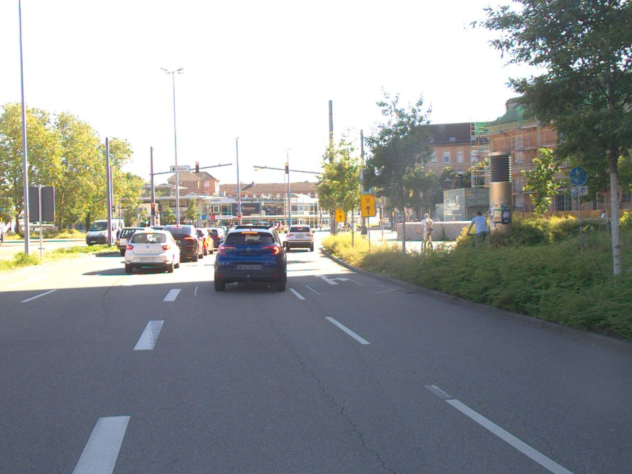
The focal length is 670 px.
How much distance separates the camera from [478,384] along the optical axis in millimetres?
6725

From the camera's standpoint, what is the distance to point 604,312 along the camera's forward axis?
30.1ft

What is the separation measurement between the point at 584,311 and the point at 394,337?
9.24 ft

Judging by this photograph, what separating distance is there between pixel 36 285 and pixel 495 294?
40.3 ft

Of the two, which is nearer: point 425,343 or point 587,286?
point 425,343

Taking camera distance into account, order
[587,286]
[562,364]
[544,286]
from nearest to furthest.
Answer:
[562,364] → [587,286] → [544,286]

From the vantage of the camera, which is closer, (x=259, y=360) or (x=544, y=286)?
(x=259, y=360)

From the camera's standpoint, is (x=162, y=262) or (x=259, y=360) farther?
(x=162, y=262)

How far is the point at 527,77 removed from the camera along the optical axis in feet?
38.5

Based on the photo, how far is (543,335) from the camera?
9.90 meters

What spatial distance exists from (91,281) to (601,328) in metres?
14.4

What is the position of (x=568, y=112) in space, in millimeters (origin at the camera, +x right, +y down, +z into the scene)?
(3687, -1724, 9828)

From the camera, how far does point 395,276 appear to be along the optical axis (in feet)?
66.7

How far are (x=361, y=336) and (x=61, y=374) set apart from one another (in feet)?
13.9

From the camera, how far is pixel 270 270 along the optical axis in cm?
1628

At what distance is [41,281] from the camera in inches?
778

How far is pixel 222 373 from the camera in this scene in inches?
283

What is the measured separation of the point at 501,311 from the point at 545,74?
4107 mm

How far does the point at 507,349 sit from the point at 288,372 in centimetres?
306

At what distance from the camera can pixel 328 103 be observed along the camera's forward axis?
52.7 metres

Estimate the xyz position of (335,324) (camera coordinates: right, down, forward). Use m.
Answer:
(0.32, 1.37, 11.09)

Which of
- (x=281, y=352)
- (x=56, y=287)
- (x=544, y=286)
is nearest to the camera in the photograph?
(x=281, y=352)

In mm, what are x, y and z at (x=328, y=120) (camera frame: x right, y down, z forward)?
(981, -8690, 52732)
